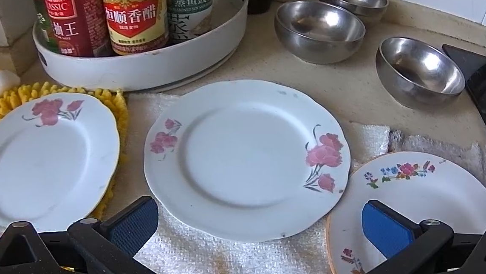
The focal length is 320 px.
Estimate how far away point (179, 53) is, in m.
0.295
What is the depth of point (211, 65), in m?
0.339
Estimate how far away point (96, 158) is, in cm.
23.0
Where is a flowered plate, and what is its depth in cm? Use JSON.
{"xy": [247, 159], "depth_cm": 26.2}
